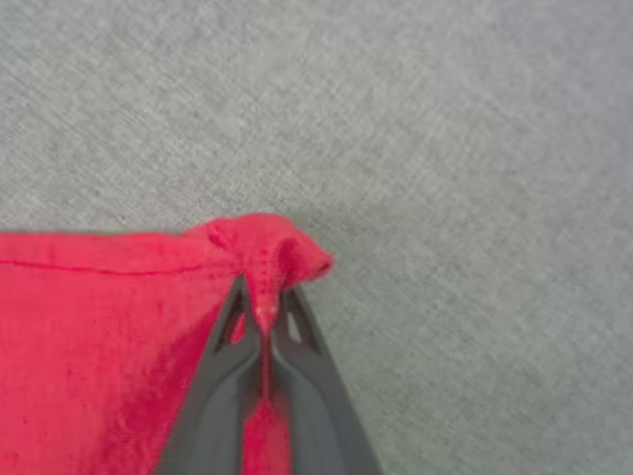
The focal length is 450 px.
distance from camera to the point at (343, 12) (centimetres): 14.8
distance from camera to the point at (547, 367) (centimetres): 15.2
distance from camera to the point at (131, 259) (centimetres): 12.0
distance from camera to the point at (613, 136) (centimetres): 16.8
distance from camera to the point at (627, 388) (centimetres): 15.9
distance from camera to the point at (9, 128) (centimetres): 12.1
